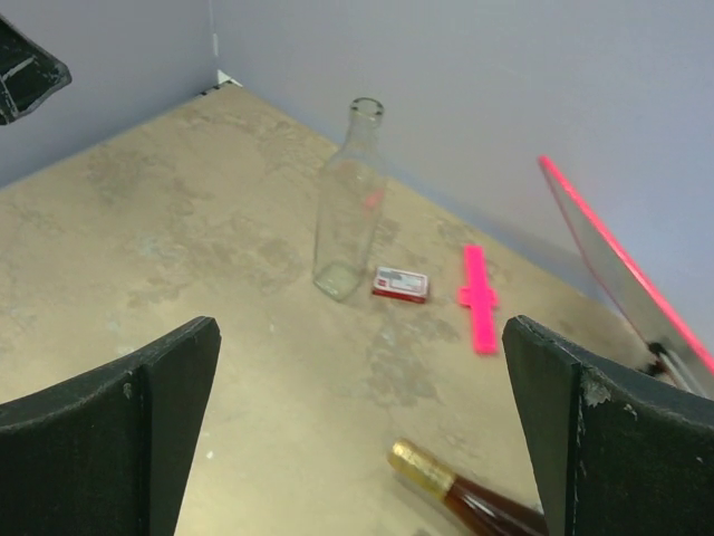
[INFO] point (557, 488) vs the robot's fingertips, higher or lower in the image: lower
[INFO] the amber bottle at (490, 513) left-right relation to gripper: right
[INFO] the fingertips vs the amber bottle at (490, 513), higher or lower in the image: higher
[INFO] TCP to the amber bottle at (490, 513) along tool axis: 19 mm
